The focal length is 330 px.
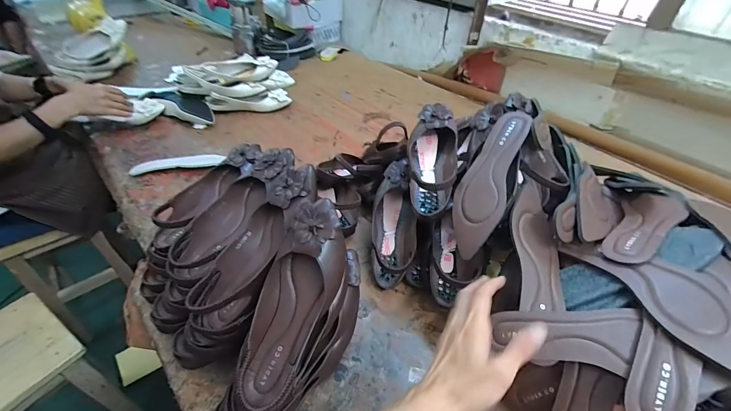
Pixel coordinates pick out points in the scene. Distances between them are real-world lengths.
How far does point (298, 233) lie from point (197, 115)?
0.96 meters

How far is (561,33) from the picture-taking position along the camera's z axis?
42.31 inches

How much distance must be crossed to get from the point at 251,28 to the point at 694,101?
5.708 feet

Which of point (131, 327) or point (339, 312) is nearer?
point (339, 312)

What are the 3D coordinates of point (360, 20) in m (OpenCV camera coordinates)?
(-0.027, -1.015, 1.837)

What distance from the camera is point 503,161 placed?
0.51 m

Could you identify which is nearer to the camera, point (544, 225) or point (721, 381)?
point (721, 381)

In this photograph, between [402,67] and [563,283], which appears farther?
[402,67]

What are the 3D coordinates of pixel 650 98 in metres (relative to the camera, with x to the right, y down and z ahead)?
(0.806, -0.303, 0.945)

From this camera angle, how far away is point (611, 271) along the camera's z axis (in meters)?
0.42

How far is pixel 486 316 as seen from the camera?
365 millimetres

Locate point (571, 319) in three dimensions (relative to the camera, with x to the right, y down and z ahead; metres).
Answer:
(0.248, 0.137, 0.403)

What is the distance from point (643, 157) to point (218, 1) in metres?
2.33

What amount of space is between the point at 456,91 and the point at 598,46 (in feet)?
1.71

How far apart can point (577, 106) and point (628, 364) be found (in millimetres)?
1003

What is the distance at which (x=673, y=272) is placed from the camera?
15.48 inches

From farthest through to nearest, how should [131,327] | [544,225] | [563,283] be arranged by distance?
[131,327], [544,225], [563,283]

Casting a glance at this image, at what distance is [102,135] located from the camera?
3.401ft

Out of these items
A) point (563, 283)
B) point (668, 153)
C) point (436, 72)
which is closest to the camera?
point (563, 283)

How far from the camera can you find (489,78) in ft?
4.22

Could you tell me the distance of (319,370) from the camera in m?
0.46

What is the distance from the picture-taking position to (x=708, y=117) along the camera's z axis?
2.877 ft

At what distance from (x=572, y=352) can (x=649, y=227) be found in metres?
0.22
